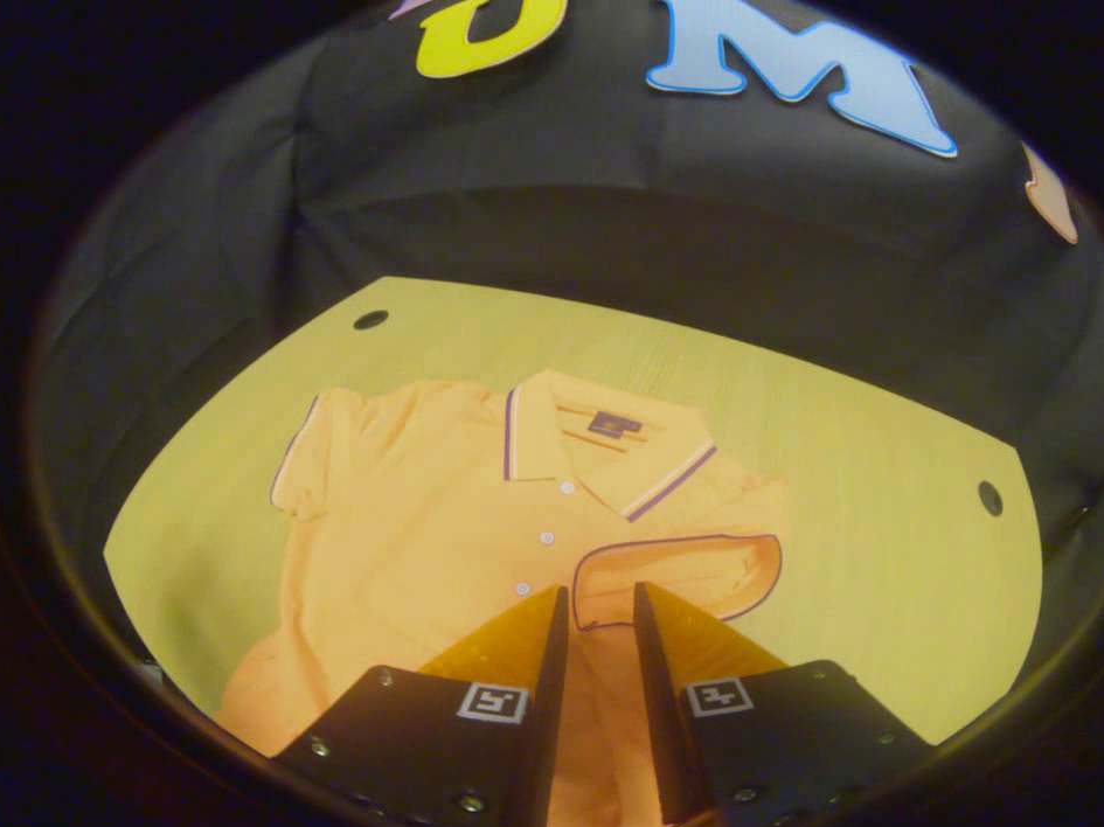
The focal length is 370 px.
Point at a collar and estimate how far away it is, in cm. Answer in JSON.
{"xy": [636, 480], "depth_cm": 26.4}
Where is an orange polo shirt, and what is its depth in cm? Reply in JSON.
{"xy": [470, 498], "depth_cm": 24.4}
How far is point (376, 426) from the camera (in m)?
0.297
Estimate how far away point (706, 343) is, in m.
0.431
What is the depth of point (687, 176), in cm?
31.1
